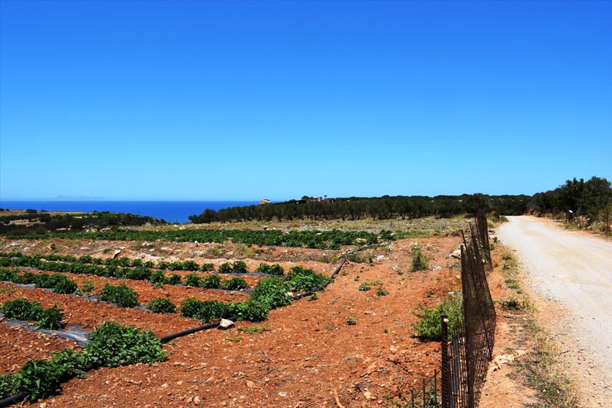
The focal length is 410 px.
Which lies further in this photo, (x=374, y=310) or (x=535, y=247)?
(x=535, y=247)

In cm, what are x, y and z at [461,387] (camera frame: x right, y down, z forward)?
(177, 209, 464)

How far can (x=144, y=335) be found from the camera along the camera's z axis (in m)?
7.56

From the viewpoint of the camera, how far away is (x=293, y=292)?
12352mm

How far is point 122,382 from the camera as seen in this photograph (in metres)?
6.18

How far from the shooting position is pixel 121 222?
55812 millimetres

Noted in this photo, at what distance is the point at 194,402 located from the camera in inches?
220

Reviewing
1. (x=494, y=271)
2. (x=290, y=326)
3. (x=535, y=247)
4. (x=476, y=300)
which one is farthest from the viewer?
(x=535, y=247)

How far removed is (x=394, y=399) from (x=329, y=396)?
89 cm

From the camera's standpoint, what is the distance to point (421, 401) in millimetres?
5043

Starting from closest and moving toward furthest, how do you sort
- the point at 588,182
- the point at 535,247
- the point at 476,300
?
the point at 476,300 < the point at 535,247 < the point at 588,182

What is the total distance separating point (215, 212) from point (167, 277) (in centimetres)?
4337

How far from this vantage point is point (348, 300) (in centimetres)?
1136

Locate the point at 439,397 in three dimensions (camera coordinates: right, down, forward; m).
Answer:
(1.64, 2.38, 5.02)

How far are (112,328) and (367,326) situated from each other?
5.11 metres

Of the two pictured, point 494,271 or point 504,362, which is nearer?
point 504,362

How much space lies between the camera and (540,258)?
15.5 m

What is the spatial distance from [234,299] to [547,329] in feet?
25.6

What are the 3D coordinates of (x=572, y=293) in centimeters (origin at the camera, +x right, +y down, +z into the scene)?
(665, 223, 1017)

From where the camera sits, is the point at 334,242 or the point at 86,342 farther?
the point at 334,242

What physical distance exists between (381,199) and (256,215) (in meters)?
17.4

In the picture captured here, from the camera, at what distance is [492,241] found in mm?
21078

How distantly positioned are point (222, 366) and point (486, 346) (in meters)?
4.21
